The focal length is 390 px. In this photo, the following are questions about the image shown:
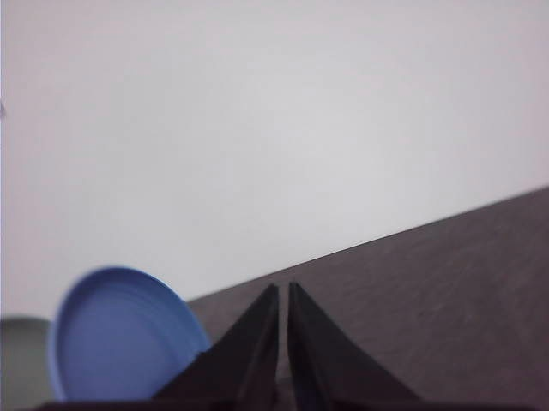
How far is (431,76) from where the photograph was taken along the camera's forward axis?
676 millimetres

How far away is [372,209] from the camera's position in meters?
0.739

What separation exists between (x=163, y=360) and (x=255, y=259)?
389 mm

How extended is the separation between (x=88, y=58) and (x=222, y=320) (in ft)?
1.719

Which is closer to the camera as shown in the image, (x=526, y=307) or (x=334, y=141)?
(x=526, y=307)

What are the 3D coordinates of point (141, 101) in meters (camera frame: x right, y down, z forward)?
(-0.258, -0.190, 0.715)

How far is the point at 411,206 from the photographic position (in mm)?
731

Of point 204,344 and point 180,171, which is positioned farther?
point 180,171

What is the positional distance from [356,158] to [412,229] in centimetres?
17.4

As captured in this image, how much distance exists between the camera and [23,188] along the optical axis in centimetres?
76.9

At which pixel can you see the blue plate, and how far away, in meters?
(121, 342), 0.371 meters

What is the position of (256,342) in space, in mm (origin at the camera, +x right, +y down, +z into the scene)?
(-5, 30, 84)

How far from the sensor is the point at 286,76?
693 millimetres

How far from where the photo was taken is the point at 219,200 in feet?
2.488

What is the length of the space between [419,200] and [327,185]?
173mm

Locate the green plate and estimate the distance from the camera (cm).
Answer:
(25, 360), 44.7 cm

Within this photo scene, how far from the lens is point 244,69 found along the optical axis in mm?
694

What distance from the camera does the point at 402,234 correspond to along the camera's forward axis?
728mm

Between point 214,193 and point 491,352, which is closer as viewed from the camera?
point 491,352
